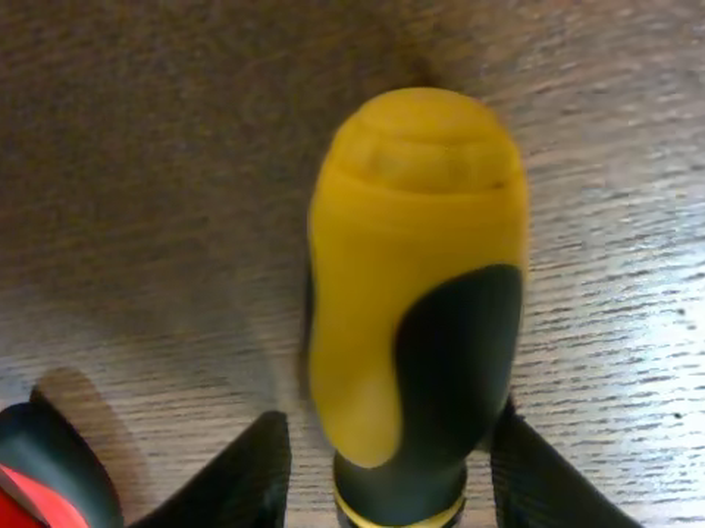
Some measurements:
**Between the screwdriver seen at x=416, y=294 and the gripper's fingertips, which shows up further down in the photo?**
the gripper's fingertips

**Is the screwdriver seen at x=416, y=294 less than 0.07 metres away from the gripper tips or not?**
yep

